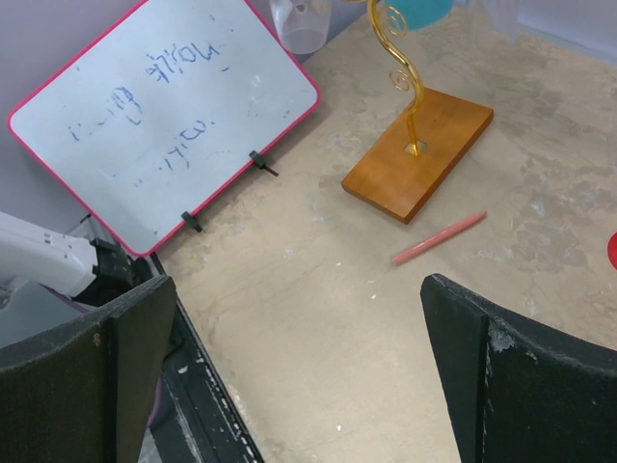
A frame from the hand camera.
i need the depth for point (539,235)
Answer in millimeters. roughly 512 millimeters
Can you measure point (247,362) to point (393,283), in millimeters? roughly 225 millimeters
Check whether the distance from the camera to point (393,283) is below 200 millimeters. no
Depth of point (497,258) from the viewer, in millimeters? roughly 517 millimeters
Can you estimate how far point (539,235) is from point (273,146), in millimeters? roughly 449 millimeters
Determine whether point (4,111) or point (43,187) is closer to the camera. point (4,111)
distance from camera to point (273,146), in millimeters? roughly 753 millimeters
